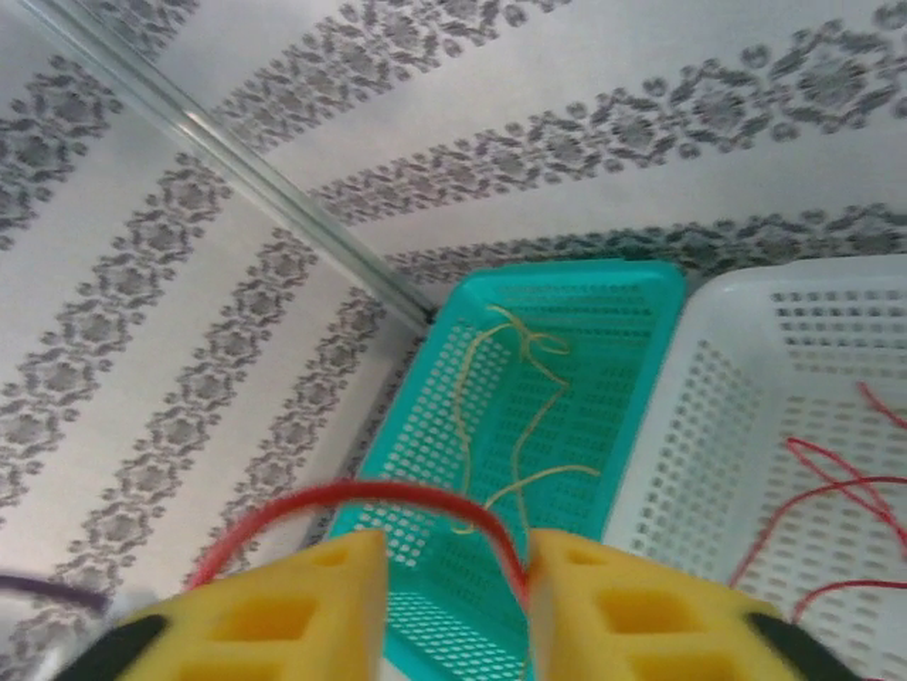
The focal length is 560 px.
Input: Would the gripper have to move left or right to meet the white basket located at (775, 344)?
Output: Right
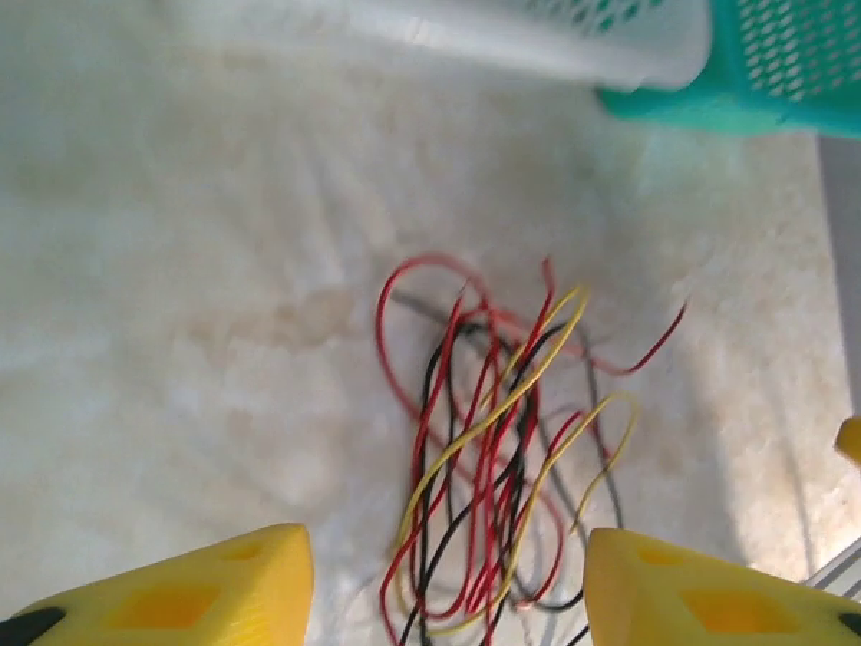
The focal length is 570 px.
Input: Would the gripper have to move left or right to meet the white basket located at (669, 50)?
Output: Right
